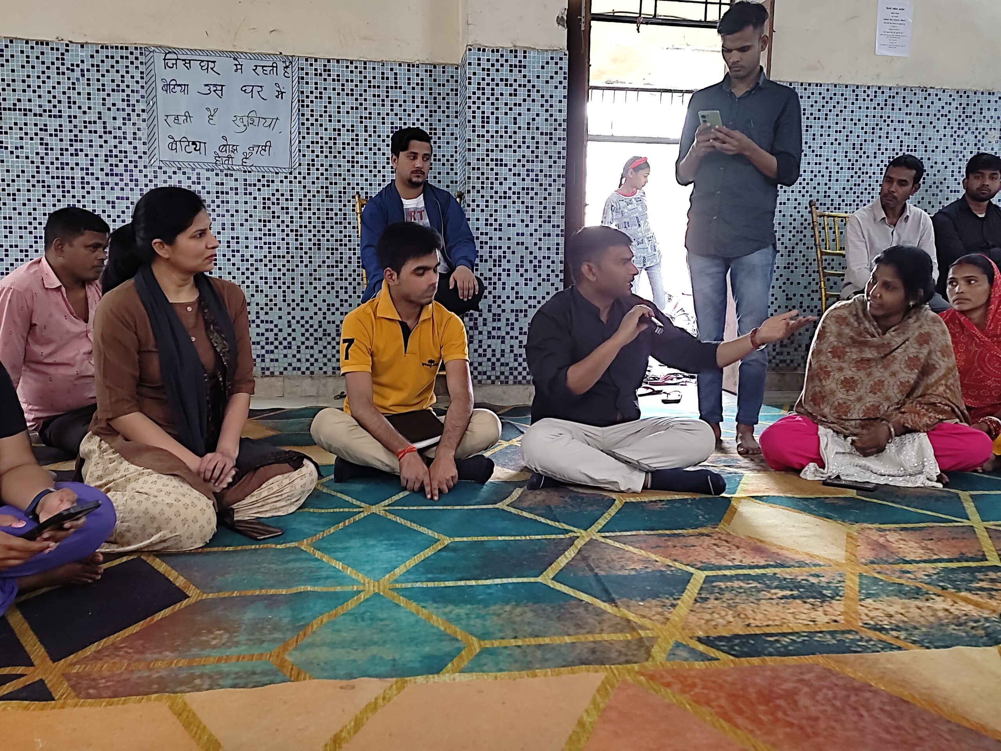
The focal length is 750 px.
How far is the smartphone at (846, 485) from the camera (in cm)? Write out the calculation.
Edge pixels: (822, 480), (876, 488)
Actual size across the line of sight ≈ 17.7 cm
Apparent size = √((876 - 822)² + (488 - 480)²) = 55 px
Depth = focal length × actual size / apparent size = 750 × 17.7 / 55 = 241.4 cm
